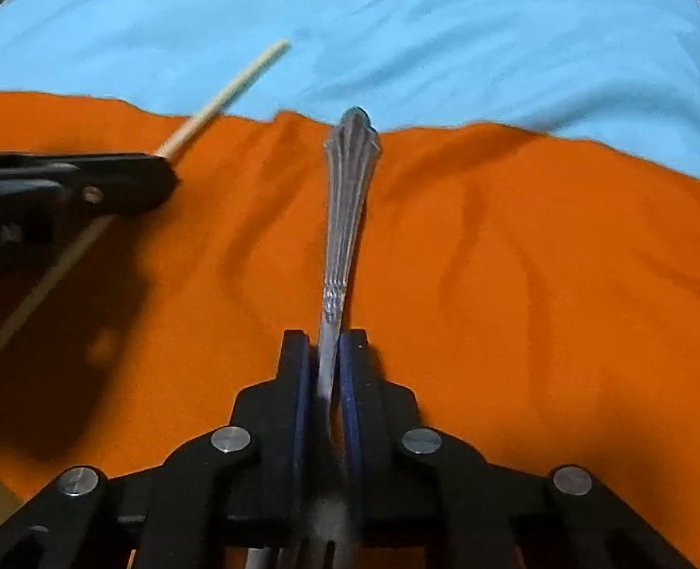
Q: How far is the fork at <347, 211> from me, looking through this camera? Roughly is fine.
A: 0.15 meters
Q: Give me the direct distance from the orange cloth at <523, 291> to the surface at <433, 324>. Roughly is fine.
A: 0.03 meters
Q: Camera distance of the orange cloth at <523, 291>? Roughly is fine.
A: 0.13 meters
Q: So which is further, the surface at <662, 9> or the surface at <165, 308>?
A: the surface at <662, 9>
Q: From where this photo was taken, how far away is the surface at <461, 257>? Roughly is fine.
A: 0.14 meters
